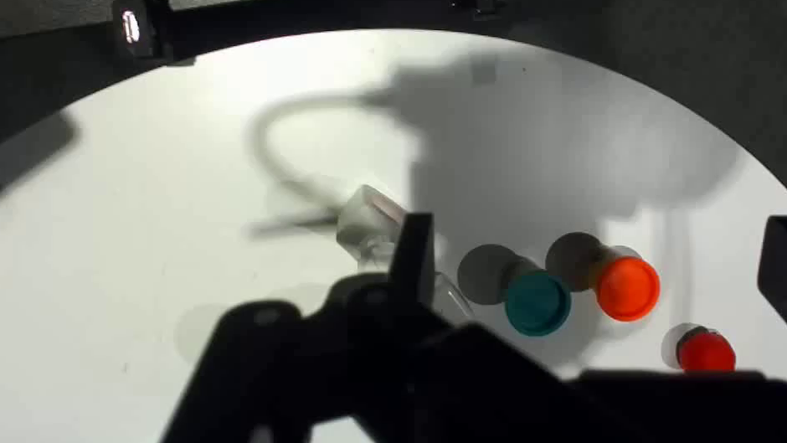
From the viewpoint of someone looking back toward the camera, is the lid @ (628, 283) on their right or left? left
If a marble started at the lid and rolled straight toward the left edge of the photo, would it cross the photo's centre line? yes
